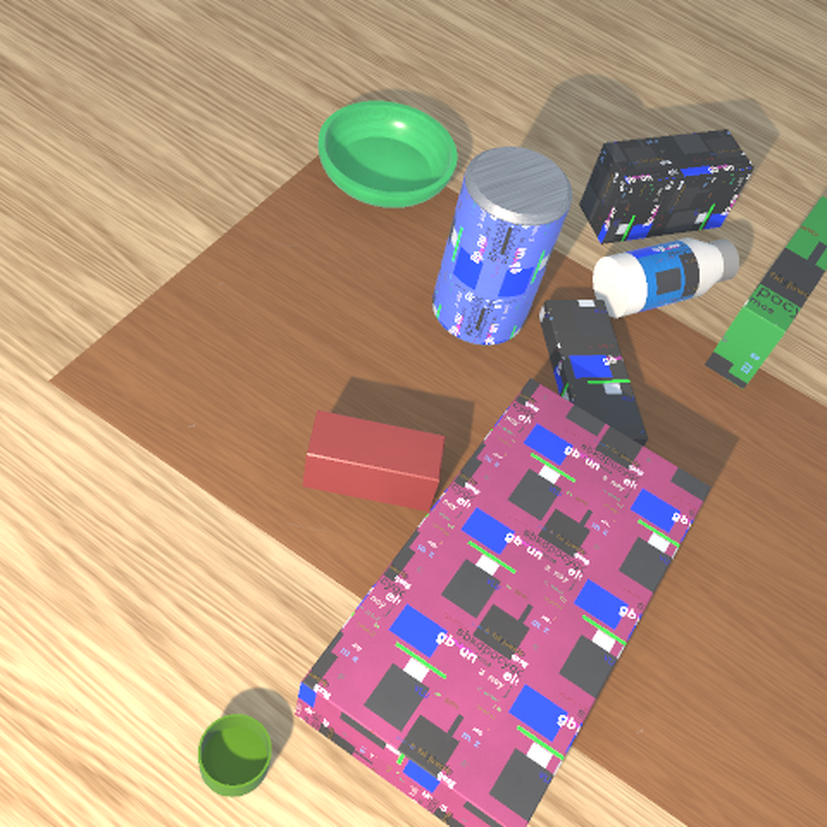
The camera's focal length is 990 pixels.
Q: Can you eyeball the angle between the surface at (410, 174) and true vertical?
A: Approx. 90°
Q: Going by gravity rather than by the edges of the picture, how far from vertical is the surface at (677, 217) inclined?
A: Approx. 0°
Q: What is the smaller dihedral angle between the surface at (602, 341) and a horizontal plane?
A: Approx. 0°
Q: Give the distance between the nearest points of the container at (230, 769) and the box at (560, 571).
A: Approx. 0.02 metres
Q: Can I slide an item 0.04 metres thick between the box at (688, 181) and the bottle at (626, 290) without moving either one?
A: Nope
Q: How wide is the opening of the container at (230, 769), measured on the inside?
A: Approx. 0.03 metres
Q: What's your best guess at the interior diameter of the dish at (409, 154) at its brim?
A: Approx. 0.09 metres
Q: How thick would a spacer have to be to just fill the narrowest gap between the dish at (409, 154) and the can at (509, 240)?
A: Approx. 0.06 metres
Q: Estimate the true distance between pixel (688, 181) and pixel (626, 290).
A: Approx. 0.11 metres
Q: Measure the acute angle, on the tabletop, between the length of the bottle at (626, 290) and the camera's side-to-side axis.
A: Approx. 24°
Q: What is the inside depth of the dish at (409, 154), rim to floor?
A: Approx. 0.02 metres
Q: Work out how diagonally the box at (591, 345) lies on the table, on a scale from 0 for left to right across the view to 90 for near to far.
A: Approx. 82°
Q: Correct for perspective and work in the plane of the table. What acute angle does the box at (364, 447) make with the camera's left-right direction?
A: Approx. 8°
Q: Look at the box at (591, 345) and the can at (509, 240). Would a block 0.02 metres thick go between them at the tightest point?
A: Nope
